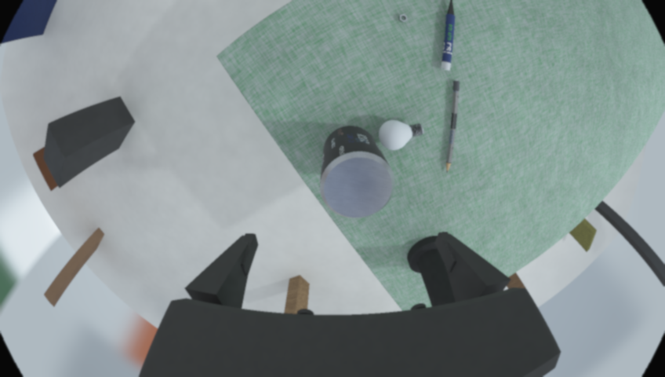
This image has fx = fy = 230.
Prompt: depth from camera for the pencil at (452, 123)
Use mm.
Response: 279 mm

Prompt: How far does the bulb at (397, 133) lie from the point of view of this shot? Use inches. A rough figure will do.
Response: 10 in

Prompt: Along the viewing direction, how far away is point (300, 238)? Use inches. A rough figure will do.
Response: 55 in

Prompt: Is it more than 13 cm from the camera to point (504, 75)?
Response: yep

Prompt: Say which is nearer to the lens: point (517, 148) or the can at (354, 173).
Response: the can at (354, 173)

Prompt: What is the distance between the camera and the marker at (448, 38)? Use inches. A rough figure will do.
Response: 9 in

